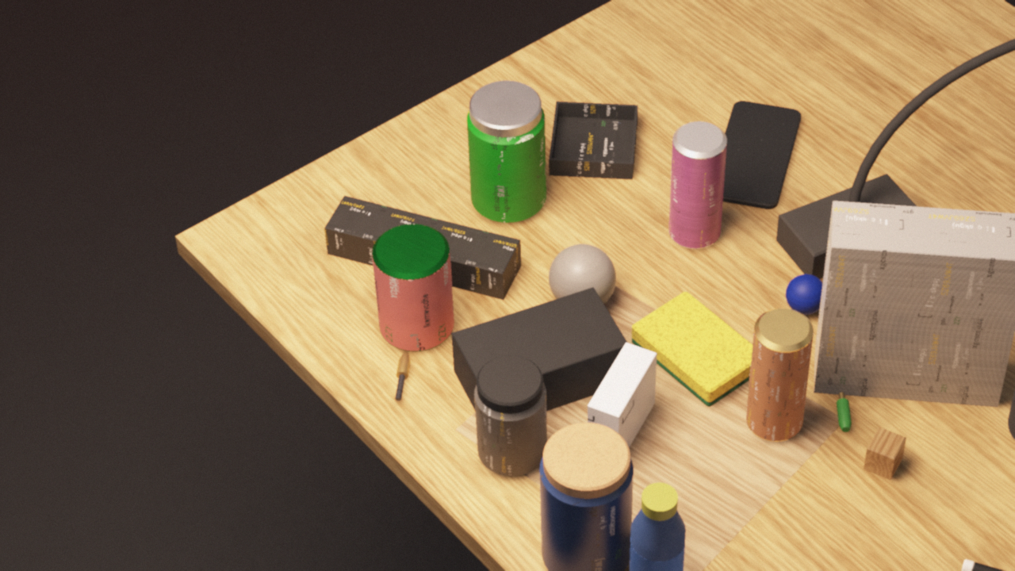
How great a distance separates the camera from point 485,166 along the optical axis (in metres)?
2.123

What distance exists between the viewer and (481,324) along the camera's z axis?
200.5 cm

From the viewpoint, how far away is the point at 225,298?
2.147 m

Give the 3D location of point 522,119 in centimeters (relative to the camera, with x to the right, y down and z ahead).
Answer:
(1.5, -16.4, 208.8)

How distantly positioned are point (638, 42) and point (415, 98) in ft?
4.090

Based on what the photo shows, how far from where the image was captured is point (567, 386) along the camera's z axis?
1.989 meters

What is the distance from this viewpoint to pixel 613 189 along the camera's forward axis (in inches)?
87.00

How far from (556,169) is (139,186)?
139.3 centimetres

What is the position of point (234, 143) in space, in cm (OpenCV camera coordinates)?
(-45.5, -23.6, 351.4)

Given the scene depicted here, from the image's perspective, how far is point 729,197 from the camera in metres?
2.187

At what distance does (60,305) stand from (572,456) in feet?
5.472

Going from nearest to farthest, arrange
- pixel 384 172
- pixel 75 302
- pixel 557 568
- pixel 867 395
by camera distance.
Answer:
pixel 557 568 < pixel 867 395 < pixel 384 172 < pixel 75 302

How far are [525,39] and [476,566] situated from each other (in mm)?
1126

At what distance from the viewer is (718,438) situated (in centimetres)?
197.6

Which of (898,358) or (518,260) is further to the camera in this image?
(518,260)

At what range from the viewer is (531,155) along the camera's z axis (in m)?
2.116

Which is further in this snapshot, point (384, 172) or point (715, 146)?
point (384, 172)

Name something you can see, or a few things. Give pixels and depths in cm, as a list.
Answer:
- can (413, 287): 198.9 cm
- ball (582, 272): 204.4 cm
